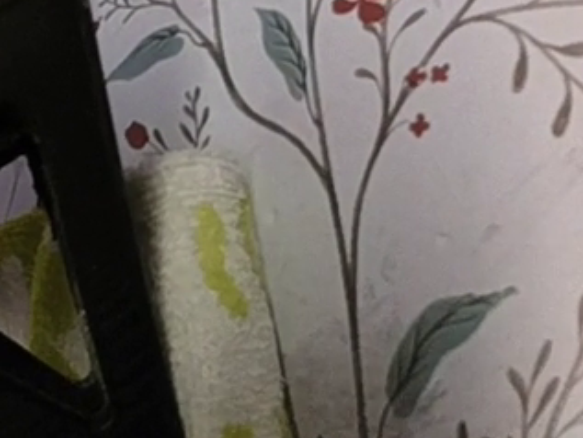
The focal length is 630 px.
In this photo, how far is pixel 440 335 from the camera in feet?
0.324

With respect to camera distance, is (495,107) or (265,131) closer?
(495,107)

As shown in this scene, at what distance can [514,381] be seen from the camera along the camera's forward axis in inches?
3.55

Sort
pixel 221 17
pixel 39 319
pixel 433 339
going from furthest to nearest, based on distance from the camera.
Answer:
1. pixel 221 17
2. pixel 39 319
3. pixel 433 339

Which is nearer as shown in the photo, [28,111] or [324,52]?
[28,111]

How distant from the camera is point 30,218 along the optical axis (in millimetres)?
141

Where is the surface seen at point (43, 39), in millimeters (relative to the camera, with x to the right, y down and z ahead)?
(-30, -23, 72)

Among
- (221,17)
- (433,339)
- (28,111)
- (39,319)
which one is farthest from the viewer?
(221,17)

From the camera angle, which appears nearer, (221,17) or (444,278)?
(444,278)

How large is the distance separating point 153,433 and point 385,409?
0.038 m

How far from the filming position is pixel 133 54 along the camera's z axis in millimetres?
162

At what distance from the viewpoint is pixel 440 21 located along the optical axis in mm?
113

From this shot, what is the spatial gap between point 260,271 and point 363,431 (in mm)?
36

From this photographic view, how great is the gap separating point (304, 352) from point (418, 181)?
1.43 inches

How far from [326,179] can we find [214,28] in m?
0.054

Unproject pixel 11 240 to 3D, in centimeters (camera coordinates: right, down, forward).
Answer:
(-6.8, 0.5, 14.2)

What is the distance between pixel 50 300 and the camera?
12.5 cm

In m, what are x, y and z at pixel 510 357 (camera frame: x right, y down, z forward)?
(0.034, 0.021, 0.092)

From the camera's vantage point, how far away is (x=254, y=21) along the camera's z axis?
140mm

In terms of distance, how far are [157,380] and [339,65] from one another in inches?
2.77

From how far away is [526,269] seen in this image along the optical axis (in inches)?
3.69

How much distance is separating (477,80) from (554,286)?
38mm

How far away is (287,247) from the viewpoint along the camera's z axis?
0.392 ft
